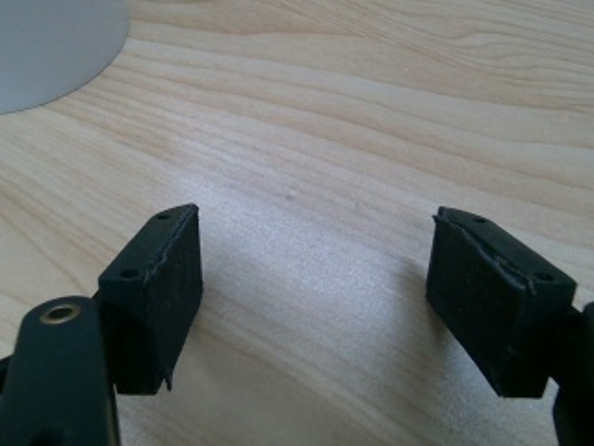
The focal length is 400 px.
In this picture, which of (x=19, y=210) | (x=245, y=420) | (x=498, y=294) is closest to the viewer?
(x=498, y=294)

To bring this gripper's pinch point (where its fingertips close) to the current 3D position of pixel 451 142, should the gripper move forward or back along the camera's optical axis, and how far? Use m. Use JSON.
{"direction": "forward", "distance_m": 0.020}

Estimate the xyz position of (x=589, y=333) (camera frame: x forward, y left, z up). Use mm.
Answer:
(60, -43, -16)

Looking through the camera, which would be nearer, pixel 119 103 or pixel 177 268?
pixel 177 268

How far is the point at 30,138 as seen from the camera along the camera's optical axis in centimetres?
12.7

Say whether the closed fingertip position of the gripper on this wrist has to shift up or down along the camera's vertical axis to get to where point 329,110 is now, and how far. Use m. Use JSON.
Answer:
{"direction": "up", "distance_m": 0.044}

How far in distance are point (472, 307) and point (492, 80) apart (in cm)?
10.3

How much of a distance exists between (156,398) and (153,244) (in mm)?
42

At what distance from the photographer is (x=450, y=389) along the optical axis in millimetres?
95

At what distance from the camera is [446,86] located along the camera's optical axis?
0.474 feet

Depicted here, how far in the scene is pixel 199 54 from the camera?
0.15 m

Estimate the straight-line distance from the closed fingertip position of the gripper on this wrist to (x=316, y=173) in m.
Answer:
0.02

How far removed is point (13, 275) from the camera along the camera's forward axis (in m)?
0.10

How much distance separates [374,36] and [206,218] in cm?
9.9

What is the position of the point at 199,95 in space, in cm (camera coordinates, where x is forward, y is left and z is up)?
(13.8, 3.4, 4.4)

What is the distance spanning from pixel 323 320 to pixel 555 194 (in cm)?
8.1

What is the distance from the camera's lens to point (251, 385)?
94 mm

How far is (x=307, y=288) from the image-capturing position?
0.11m

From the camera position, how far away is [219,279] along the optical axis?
107 mm

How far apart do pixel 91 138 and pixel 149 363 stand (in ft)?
0.30

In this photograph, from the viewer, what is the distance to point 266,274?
10.8 cm

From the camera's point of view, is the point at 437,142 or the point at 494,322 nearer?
the point at 494,322

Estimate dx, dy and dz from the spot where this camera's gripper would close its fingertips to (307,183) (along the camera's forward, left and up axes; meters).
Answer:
(0.010, 0.002, 0.019)

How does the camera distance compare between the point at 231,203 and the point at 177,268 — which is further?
the point at 231,203

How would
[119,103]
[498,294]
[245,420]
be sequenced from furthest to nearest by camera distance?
[119,103] → [245,420] → [498,294]

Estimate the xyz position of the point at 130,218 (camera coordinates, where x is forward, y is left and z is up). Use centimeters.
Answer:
(11.5, 4.8, 0.1)

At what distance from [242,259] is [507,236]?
0.210 ft
